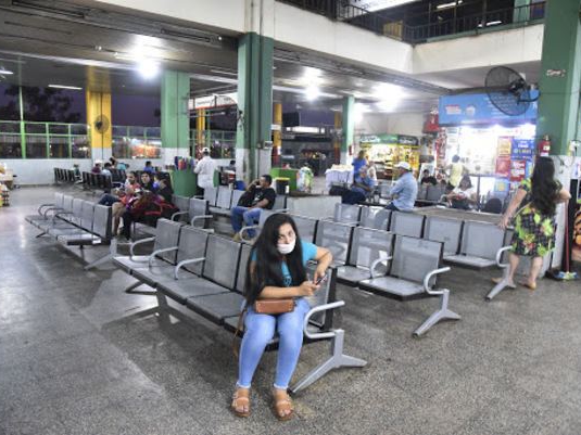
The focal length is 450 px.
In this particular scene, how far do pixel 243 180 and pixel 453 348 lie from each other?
8.45m

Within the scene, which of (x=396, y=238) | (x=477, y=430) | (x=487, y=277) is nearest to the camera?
(x=477, y=430)

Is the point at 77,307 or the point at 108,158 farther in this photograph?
the point at 108,158

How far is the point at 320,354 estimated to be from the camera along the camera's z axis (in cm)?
378

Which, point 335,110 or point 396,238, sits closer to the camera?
point 396,238

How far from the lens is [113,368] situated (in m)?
3.45

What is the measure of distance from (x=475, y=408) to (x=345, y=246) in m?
2.33

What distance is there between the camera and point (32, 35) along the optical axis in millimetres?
11023

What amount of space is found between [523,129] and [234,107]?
342 inches

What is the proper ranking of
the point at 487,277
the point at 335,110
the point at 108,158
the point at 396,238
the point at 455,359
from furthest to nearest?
the point at 335,110 → the point at 108,158 → the point at 487,277 → the point at 396,238 → the point at 455,359

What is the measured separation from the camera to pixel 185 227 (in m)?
4.92

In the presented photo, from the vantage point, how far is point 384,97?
22418 mm

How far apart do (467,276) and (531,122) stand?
24.4 ft

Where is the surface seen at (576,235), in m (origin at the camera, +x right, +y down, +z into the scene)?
(4.33, 0.28, 6.76)

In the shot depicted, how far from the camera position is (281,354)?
2925 mm

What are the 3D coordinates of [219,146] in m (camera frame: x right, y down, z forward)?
(-4.78, -4.78, 30.40)

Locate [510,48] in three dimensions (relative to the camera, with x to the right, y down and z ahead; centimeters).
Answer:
(646, -497, 1307)

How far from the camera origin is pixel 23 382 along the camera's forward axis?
3.22m

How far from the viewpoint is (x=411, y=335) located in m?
4.20

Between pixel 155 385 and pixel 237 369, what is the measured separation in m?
0.61

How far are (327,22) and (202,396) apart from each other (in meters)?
11.7

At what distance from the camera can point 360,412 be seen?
2.91 m

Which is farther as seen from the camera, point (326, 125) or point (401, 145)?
point (326, 125)
